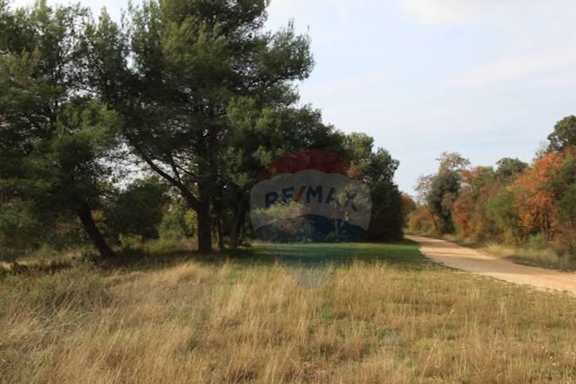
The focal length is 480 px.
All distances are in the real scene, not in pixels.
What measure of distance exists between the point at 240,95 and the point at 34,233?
30.3ft

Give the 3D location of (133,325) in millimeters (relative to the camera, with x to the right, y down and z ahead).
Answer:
(-2075, 1798, 6453)

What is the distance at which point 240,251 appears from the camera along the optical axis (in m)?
22.0

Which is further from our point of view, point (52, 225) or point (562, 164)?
point (562, 164)

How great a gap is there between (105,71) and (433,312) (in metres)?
16.1

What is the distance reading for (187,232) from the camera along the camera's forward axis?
28.3 metres

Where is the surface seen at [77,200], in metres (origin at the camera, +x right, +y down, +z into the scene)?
(-7.54, 0.35, 17.73)

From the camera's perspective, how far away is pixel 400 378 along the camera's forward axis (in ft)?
13.6

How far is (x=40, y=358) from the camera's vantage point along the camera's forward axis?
15.4 feet

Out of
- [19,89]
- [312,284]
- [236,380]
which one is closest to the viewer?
[236,380]

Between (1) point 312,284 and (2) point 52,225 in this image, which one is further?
(2) point 52,225

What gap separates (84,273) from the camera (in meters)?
9.96

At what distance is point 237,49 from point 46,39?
7.11 metres

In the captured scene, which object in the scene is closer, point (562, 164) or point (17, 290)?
point (17, 290)

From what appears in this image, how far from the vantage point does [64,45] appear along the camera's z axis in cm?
1847

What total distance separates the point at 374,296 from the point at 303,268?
5.62m

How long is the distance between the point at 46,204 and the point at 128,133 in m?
3.91

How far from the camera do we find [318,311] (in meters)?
7.88

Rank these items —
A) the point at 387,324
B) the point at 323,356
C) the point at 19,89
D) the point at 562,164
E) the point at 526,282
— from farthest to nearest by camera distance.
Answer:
the point at 562,164, the point at 19,89, the point at 526,282, the point at 387,324, the point at 323,356

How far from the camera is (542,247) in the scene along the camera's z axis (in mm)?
24512

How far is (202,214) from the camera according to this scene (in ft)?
70.7

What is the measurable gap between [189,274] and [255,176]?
5724 mm

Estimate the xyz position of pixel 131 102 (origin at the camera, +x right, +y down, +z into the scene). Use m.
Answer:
(-6.17, -3.48, 19.71)
